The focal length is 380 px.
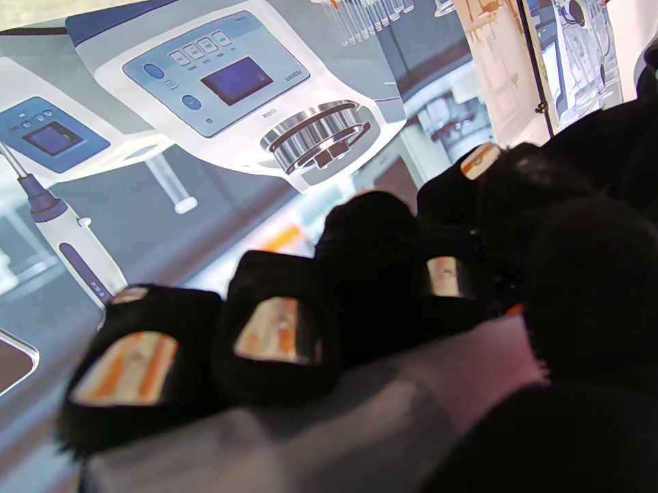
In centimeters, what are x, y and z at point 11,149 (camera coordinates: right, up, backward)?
(-41.0, 12.5, -48.1)

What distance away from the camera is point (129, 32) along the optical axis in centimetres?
58.7

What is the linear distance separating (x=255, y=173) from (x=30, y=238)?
358 mm

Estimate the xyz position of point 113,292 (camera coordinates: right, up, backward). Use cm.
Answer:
(-31.0, -6.6, -53.9)

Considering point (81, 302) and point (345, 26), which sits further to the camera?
point (345, 26)

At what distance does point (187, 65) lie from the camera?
64.3 centimetres

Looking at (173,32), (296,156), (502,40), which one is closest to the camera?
(173,32)

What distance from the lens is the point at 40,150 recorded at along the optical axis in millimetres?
500

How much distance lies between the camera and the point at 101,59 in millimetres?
558

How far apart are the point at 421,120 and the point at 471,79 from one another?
22.2 centimetres

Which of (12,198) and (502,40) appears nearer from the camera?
(12,198)

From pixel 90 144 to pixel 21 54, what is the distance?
0.136 meters

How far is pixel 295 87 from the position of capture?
0.797 metres

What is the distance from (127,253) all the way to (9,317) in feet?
0.513

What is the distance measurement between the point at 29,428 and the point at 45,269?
20.7cm

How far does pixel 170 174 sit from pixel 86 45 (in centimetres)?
21.2

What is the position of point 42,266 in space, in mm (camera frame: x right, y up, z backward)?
(-379, -27, -495)

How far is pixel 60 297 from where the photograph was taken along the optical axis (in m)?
0.504

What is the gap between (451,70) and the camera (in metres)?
1.153

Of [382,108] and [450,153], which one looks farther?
[450,153]

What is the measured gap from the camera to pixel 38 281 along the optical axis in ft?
1.612

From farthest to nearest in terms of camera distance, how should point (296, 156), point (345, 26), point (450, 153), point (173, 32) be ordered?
1. point (450, 153)
2. point (345, 26)
3. point (296, 156)
4. point (173, 32)

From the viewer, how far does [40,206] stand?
0.495 meters
